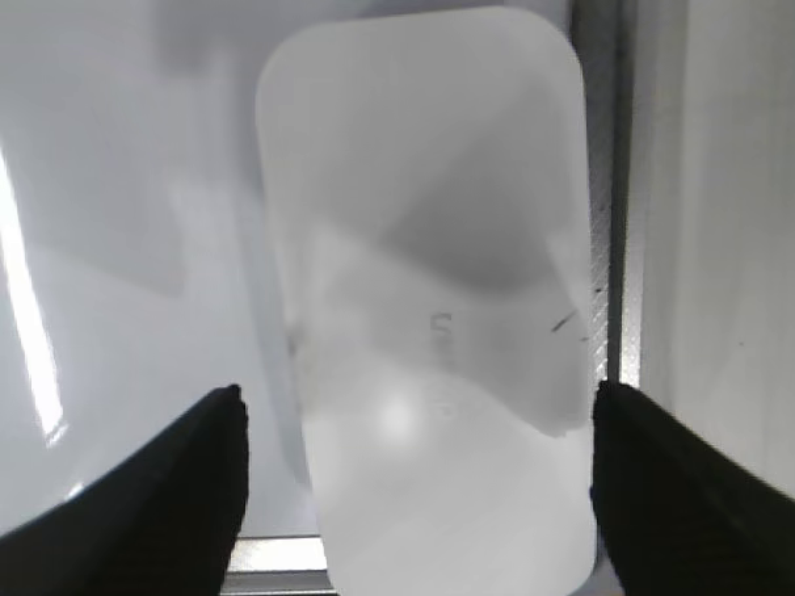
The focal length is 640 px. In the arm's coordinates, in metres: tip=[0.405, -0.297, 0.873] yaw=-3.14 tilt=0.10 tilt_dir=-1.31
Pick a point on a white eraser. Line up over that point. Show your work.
White eraser: at (427, 302)
Where the gripper would land: (416, 401)
Error right in the image ≈ 0.002 m
Error up in the image ≈ 0.021 m
Image right, in the arm's axes = (cos(yaw), sin(yaw)) = (cos(-3.14), sin(-3.14)) = (-1.000, -0.002)
Image up, in the arm's axes = (-sin(yaw), cos(yaw)) = (0.002, -1.000)
Move = error right × image right + error up × image up = 0.002 × (-1.000, -0.002) + 0.021 × (0.002, -1.000) = (-0.002, -0.021) m
Target = tip + move = (0.405, -0.297) + (-0.002, -0.021) = (0.403, -0.318) m
Distance to move = √((-0.002)² + (-0.021)²) = 0.021 m
Lined up already (within 0.02 m)? 0.021 ≥ 0.02, so no
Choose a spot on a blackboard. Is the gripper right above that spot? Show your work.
Blackboard: at (118, 263)
Where the gripper would land: (416, 401)
Error right in the image ≈ -0.073 m
Error up in the image ≈ 0.018 m
Image right, in the arm's axes = (cos(yaw), sin(yaw)) = (cos(-3.14), sin(-3.14)) = (-1.000, -0.002)
Image up, in the arm's axes = (-sin(yaw), cos(yaw)) = (0.002, -1.000)
Move = error right × image right + error up × image up = -0.073 × (-1.000, -0.002) + 0.018 × (0.002, -1.000) = (0.073, -0.018) m
Target = tip + move = (0.405, -0.297) + (0.073, -0.018) = (0.478, -0.315) m
Distance to move = √(0.073² + (-0.018)²) = 0.075 m
Lined up (within 0.02 m)? 0.075 ≥ 0.02, so no
